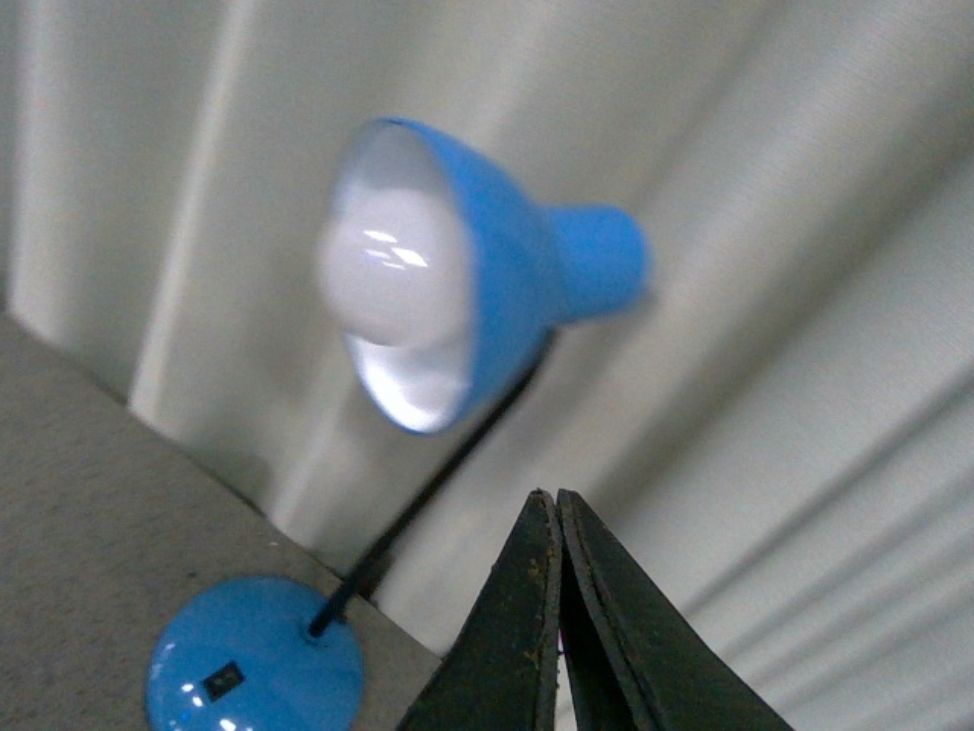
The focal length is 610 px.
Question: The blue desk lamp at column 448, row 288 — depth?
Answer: Estimated at 8.0 inches.

